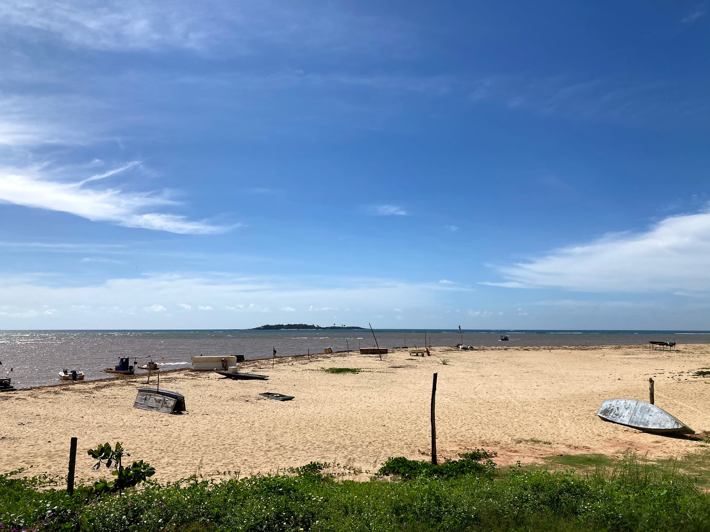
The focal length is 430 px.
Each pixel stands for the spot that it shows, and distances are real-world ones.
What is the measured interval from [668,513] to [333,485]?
5.85m

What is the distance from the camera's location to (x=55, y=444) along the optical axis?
46.3 feet

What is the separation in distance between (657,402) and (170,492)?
22429mm

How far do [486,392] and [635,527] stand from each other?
18.7m

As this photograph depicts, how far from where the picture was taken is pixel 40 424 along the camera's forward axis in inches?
672

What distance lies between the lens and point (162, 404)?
19.3 metres

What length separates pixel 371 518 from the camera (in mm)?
6852

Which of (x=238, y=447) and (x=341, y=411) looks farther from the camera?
(x=341, y=411)

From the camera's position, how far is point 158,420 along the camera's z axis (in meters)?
17.6

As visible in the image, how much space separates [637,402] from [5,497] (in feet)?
64.5

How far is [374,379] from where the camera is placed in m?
31.7

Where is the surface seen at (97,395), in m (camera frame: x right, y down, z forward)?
(-14.45, 7.26, 24.17)

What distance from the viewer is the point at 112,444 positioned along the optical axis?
14.1 meters

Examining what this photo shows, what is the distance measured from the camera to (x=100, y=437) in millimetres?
14953

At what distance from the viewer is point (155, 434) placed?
15445 mm

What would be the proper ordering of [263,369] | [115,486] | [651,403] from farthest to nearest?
[263,369] > [651,403] > [115,486]

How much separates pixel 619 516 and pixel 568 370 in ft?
114

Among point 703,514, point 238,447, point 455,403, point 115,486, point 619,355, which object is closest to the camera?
point 703,514

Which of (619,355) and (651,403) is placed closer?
(651,403)

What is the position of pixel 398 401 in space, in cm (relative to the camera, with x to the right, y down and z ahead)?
(222, 696, 2211)

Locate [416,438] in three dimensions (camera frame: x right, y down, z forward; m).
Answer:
(2.11, 5.93, 14.80)

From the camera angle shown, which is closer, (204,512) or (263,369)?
(204,512)

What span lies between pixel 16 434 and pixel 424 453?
47.5ft
